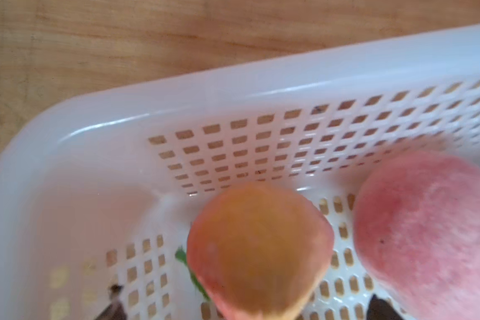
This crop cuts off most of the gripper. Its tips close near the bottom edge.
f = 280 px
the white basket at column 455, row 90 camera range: 0.11 m
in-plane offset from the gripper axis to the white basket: right: 0.09 m, up: 0.06 m
